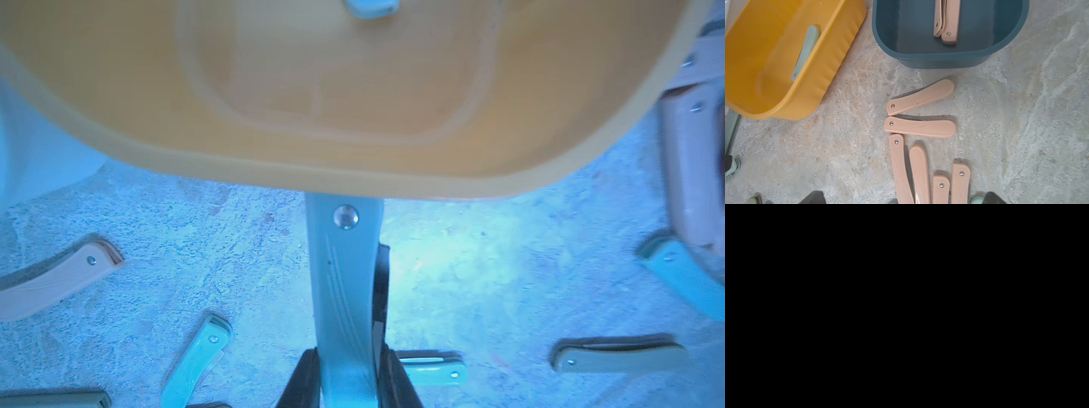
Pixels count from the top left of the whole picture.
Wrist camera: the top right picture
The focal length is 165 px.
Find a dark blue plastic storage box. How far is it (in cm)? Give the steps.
Position in the image: (1015, 12)
Edges: (873, 9), (1028, 9)
Span in the image = 1028 - 873 = 155 px
True span: about 16.6 cm
Distance from the camera = focal length * true span / span in the image = 165 * 16.6 / 155 = 17.7 cm
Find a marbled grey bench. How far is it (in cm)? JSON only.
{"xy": [1056, 126], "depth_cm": 19.7}
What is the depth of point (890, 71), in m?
0.26
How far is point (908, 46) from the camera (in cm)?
25.6
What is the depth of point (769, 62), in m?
0.31
